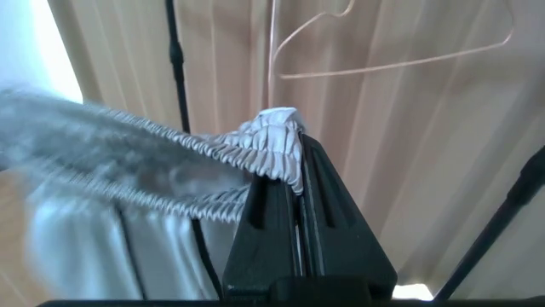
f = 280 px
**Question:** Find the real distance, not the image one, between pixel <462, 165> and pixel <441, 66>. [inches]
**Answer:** About 10.9 inches.

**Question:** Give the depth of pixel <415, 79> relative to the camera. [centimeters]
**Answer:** Around 66.4 centimeters.

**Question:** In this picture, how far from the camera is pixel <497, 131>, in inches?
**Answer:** I'd say 25.3 inches.

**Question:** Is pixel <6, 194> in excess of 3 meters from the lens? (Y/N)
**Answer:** N

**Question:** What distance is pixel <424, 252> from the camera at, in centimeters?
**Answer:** Somewhere near 92.2 centimeters.

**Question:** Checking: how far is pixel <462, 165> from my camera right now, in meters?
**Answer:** Roughly 0.721 meters from the viewpoint.

